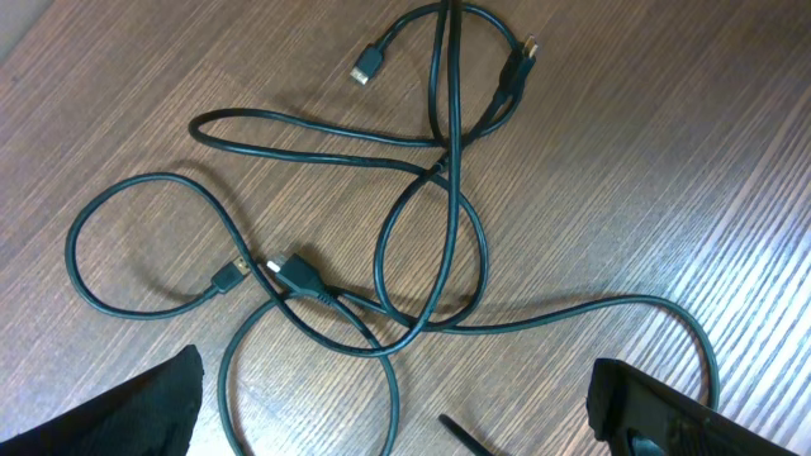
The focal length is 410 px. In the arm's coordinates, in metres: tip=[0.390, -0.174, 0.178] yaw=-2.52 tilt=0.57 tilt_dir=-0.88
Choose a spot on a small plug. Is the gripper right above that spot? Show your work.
Small plug: pixel (370, 61)
Spot straight below the gripper: (413, 317)
Offset right in the image ≈ -0.032 m
Offset up in the image ≈ 0.182 m
Image right, in the arm's axes = (cos(yaw), sin(yaw)) = (cos(-2.52), sin(-2.52)) = (-0.813, -0.582)
Image up, in the arm's axes = (-sin(yaw), cos(yaw)) = (0.582, -0.813)
Move = offset right × image right + offset up × image up = -0.032 × (-0.813, -0.582) + 0.182 × (0.582, -0.813) = (0.132, -0.129) m
Target = tip + move = (0.390, -0.174) + (0.132, -0.129) = (0.522, -0.303) m
Length of the move = √(0.132² + (-0.129)²) = 0.185 m
Lined up (within 0.02 m)? 0.185 ≥ 0.02, so no
